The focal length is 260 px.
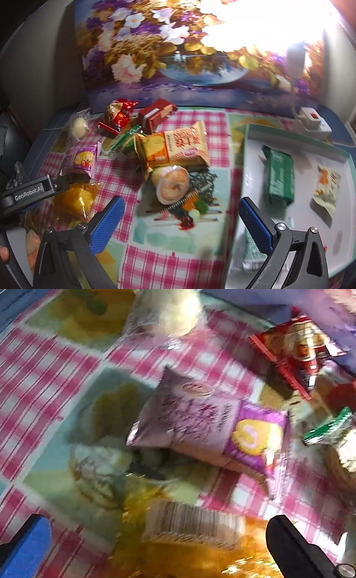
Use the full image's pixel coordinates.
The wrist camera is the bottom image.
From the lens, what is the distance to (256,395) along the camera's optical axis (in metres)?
0.210

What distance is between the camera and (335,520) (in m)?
0.171

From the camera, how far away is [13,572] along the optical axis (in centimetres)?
6.4

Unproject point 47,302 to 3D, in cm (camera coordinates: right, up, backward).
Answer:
(-14.7, 15.6, -24.0)

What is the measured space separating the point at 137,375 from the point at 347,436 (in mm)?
183

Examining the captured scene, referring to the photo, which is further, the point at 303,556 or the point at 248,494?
the point at 248,494

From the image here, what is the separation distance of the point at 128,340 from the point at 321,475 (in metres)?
0.205

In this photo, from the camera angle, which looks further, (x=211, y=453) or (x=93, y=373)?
(x=93, y=373)

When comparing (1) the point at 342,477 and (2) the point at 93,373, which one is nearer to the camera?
(1) the point at 342,477

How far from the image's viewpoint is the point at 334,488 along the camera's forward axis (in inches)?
7.20

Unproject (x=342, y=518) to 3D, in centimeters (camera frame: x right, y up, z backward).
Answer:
(13.9, -6.9, -17.2)

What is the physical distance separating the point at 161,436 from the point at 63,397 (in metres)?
0.095

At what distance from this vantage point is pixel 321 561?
0.230ft

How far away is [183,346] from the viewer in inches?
8.86

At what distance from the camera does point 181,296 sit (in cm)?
19.7

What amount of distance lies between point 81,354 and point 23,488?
0.413ft

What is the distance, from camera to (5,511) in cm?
14.7

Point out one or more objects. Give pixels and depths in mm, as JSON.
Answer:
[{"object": "red packet", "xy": [299, 350], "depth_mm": 199}, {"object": "orange-yellow wrapped snack", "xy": [191, 540], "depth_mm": 115}, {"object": "purple packet", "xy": [208, 424], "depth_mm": 152}]
